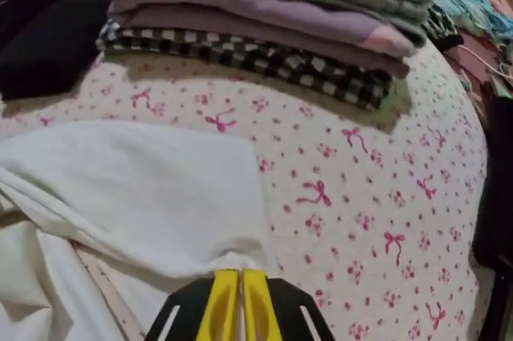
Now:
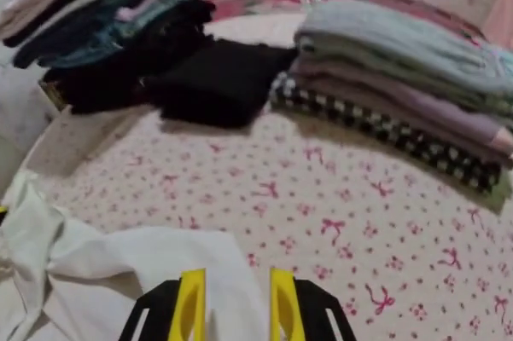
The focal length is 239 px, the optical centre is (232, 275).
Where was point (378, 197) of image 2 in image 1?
[216, 133]
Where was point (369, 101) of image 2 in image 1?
[201, 22]
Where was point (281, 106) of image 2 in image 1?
[111, 52]
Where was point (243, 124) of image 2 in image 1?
[72, 85]
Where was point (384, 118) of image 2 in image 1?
[223, 38]
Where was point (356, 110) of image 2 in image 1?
[188, 36]
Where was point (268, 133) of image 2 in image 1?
[95, 87]
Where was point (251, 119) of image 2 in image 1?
[80, 77]
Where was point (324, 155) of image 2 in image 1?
[152, 97]
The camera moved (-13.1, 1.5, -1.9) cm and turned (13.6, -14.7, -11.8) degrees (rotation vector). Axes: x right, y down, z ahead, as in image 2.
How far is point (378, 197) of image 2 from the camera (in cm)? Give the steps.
Match in image 1: (216, 133)
Lens distortion: too large to triangulate
Depth by eye ≈ 28.8 cm
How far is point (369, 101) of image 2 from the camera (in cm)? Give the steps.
Match in image 1: (201, 22)
Lens distortion: too large to triangulate
Depth by eye ≈ 27.7 cm
